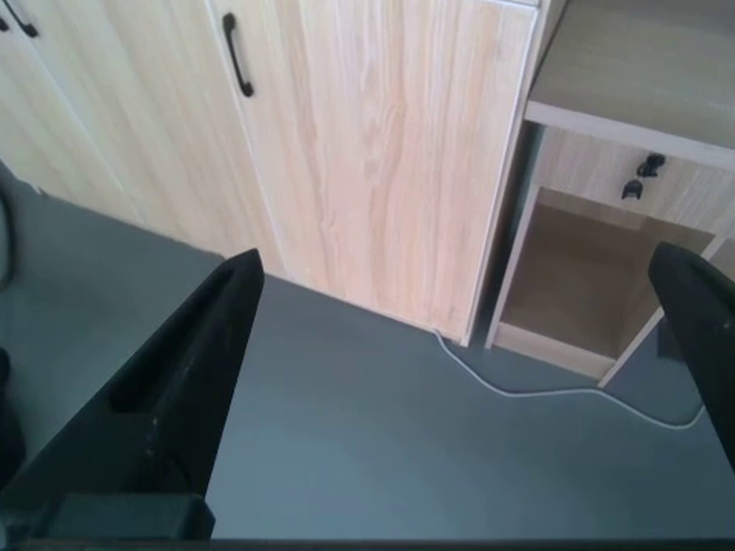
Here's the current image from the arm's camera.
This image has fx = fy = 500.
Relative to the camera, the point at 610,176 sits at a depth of 26.5 in.
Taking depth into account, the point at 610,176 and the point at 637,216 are 22.4 in apart.
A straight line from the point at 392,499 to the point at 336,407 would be 8.8 in long.
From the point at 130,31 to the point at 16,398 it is 31.1 in.
